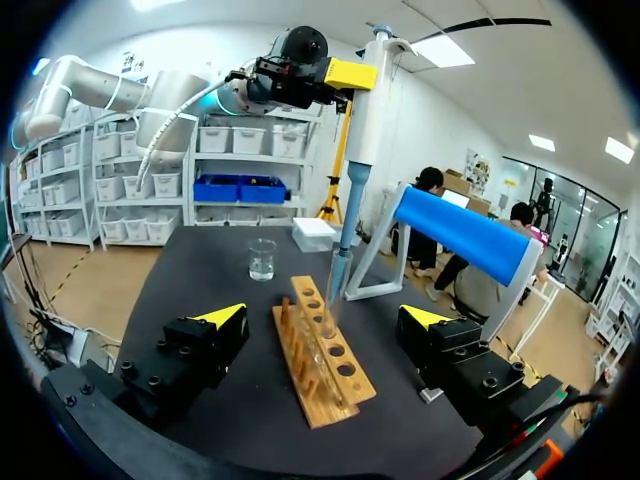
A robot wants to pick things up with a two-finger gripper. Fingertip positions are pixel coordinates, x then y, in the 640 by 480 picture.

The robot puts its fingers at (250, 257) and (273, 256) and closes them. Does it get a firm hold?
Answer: No

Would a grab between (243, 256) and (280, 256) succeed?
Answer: Yes

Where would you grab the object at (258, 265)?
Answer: [[243, 255], [279, 257]]

